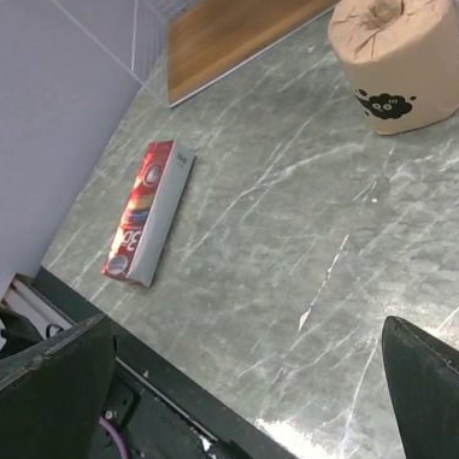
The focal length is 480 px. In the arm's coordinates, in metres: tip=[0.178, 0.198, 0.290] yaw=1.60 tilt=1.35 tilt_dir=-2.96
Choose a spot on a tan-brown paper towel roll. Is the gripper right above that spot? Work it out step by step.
Tan-brown paper towel roll: at (402, 48)
Where the gripper would land: (457, 422)
Offset right in the picture: about 0.025 m (measured parallel to the ground, though from here the point appears left of the landing spot)
Offset up in the picture: about 0.284 m
Picture right, in the arm's axes = (cos(yaw), sin(yaw)) = (cos(1.60), sin(1.60)) = (-0.029, 1.000)
Picture up, in the arm's axes = (-sin(yaw), cos(yaw)) = (-1.000, -0.029)
Move = offset right * picture right + offset up * picture up = 0.025 * (-0.029, 1.000) + 0.284 * (-1.000, -0.029) = (-0.285, 0.017) m
Goal = tip + move = (0.178, 0.198) + (-0.285, 0.017) = (-0.107, 0.215) m
Distance to move = sqrt((-0.285)^2 + 0.017^2) = 0.286 m
Lined up (within 0.02 m)? 0.286 >= 0.02, so no
